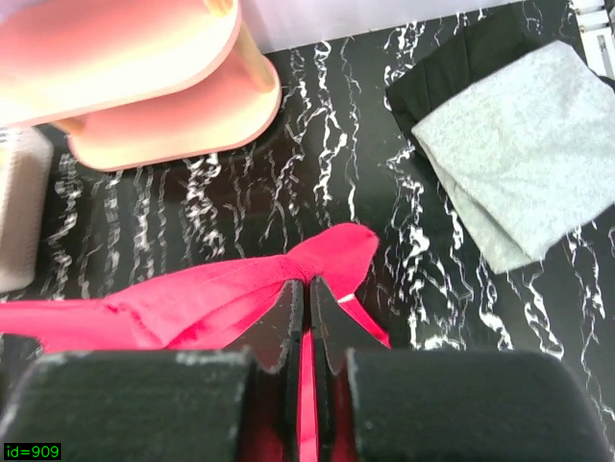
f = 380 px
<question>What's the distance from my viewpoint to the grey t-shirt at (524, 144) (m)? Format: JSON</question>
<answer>{"value_m": 0.461}</answer>
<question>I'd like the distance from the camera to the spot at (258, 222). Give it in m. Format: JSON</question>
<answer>{"value_m": 0.587}</answer>
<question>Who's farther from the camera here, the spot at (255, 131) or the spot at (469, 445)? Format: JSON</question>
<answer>{"value": "spot at (255, 131)"}</answer>
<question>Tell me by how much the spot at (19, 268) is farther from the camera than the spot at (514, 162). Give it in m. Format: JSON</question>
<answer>{"value_m": 0.153}</answer>
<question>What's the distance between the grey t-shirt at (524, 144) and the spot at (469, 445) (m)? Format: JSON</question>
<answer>{"value_m": 0.516}</answer>
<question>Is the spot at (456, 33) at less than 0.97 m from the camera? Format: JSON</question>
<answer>{"value": true}</answer>
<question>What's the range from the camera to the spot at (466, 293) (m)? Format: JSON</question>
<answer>{"value_m": 0.499}</answer>
